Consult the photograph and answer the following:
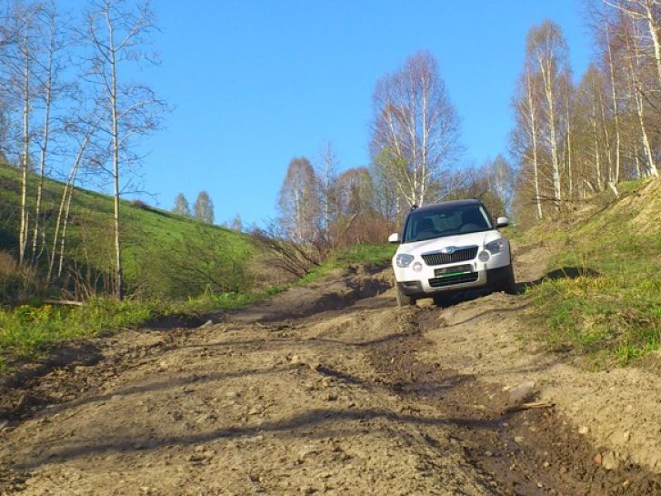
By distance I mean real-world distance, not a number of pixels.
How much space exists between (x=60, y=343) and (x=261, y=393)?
3850mm

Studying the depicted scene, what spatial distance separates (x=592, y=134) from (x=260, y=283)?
2299 centimetres

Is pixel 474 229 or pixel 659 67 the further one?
pixel 659 67

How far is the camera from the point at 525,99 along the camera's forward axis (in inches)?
1416

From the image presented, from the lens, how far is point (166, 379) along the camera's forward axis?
6.30 m

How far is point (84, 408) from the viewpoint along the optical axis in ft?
18.1

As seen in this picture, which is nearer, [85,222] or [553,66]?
[85,222]

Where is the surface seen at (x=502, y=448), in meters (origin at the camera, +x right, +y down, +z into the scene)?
(1.11, 1.30, 4.32)

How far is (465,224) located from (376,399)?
6565 millimetres

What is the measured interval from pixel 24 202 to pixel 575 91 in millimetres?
29364

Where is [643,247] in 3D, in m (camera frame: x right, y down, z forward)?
(7.46, -0.02, 15.54)

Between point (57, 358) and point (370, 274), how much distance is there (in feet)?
45.8

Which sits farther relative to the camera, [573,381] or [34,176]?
[34,176]

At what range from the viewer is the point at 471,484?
11.5ft

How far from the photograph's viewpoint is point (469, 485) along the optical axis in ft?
11.4

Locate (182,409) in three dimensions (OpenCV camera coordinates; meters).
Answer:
(-1.06, 1.18, 5.15)

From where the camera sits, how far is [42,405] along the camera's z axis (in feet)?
19.8

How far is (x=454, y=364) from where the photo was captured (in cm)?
686

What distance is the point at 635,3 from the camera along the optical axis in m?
19.9

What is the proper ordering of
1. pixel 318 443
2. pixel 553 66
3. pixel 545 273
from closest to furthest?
pixel 318 443, pixel 545 273, pixel 553 66

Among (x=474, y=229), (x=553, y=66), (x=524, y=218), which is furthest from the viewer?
(x=524, y=218)

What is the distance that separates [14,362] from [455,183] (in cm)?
3352

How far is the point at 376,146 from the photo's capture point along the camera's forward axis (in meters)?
39.0
